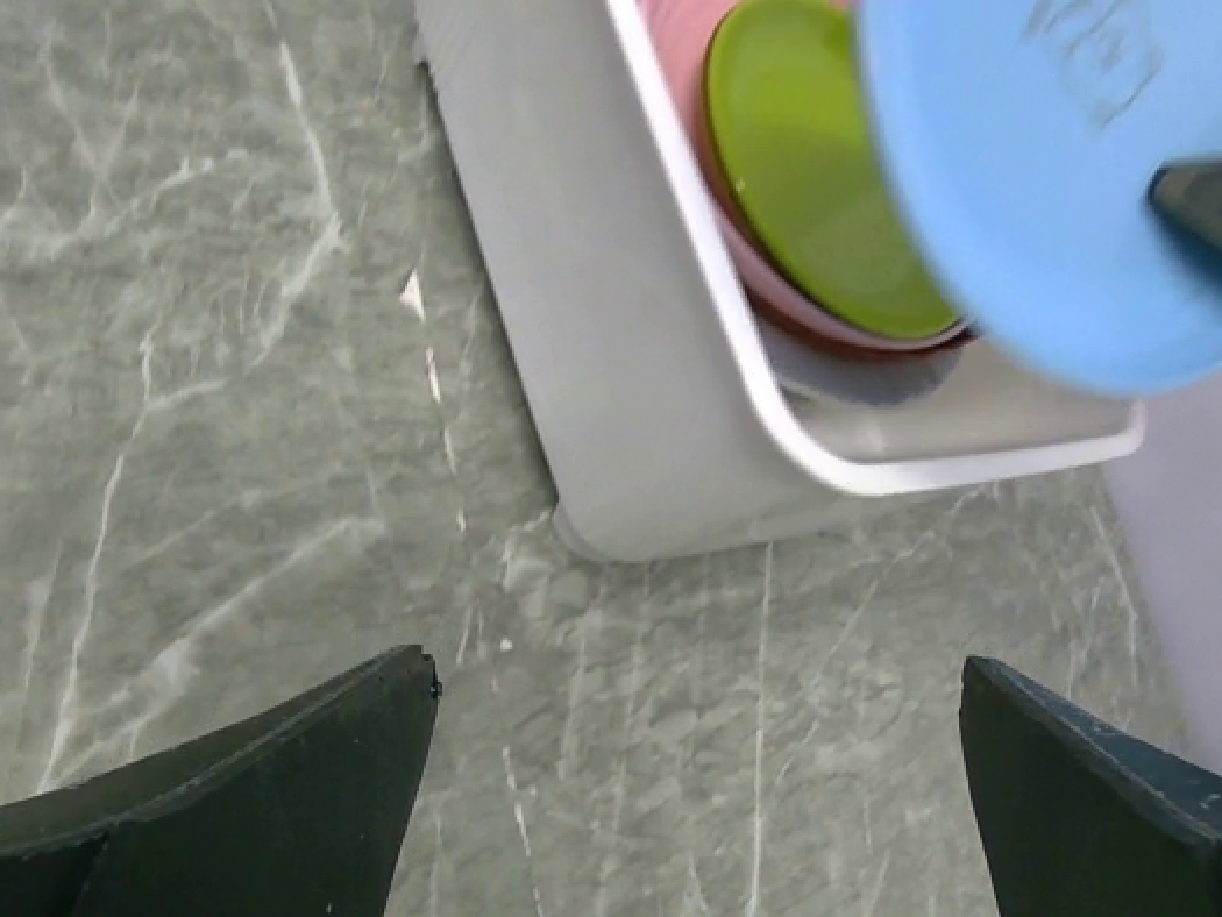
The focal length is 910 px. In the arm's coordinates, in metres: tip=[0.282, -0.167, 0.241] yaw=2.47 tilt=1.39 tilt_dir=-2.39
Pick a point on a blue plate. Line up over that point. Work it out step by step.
Blue plate: at (1027, 117)
Going straight down, the gripper lands at: (297, 841)
Gap right in the picture ~ 0.085 m
Gap up in the picture ~ 0.174 m
Picture right, in the arm's axes = (cos(yaw), sin(yaw)) = (cos(2.47), sin(2.47)) = (-0.783, 0.622)
Picture up, in the arm's axes = (-sin(yaw), cos(yaw)) = (-0.622, -0.783)
Move = gap right * picture right + gap up * picture up = 0.085 * (-0.783, 0.622) + 0.174 * (-0.622, -0.783) = (-0.175, -0.083) m
Target = tip + move = (0.282, -0.167) + (-0.175, -0.083) = (0.107, -0.250) m
Length of the move = sqrt((-0.175)**2 + (-0.083)**2) = 0.194 m
Already lined up (within 0.02 m)? 0.194 >= 0.02, so no
